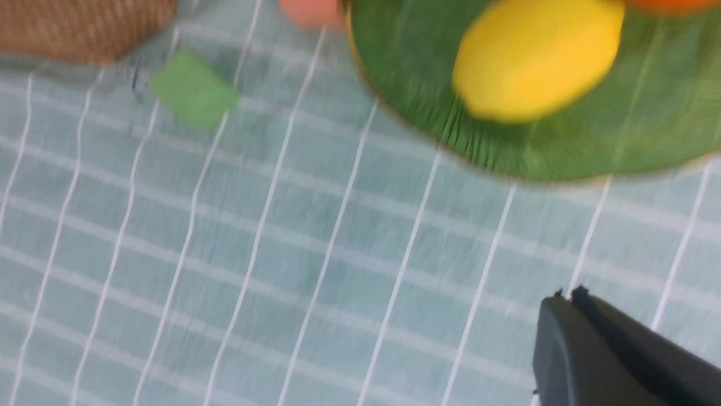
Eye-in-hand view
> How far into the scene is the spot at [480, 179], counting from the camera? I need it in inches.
12.0 in
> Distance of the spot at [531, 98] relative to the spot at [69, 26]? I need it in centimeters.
26.8 cm
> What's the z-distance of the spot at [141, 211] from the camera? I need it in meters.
0.354 m
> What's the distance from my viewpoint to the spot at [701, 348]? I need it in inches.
10.9 in
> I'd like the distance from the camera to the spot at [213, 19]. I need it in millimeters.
352 mm
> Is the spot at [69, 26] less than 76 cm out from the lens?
yes
